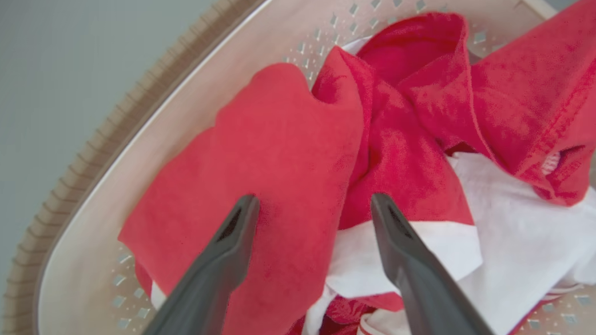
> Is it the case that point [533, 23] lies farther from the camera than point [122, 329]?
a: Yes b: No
b
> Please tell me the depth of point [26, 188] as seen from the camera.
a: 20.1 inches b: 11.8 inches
b
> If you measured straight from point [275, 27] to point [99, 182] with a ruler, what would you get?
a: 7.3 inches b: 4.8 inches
b
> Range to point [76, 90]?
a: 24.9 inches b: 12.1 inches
b
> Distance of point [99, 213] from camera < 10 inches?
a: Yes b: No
a
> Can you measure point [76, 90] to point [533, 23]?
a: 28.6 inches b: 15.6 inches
b
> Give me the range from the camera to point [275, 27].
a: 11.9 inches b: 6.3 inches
b
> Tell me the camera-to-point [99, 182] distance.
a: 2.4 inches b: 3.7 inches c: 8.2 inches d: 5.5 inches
d
